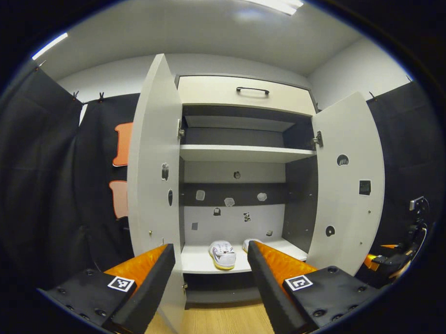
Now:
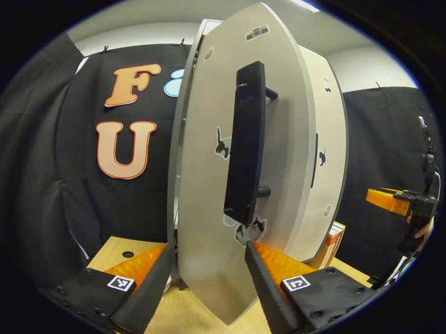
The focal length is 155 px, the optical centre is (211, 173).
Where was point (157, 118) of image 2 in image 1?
hidden
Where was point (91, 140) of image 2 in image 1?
[106, 192]
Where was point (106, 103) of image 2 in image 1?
[114, 163]
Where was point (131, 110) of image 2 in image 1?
hidden
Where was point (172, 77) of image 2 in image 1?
hidden
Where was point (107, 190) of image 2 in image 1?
[125, 234]
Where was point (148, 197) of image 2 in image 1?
hidden
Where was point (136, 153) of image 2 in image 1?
hidden
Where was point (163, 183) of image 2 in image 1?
hidden
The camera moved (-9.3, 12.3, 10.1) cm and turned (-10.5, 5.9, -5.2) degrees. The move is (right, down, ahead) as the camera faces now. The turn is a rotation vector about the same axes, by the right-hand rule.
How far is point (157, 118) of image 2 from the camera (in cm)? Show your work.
Same point in image 1: hidden, so can't triangulate
Depth ≈ 63.7 cm
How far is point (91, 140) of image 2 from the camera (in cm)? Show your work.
Same point in image 1: (106, 192)
Lens distortion: too large to triangulate
Depth ≈ 58.3 cm
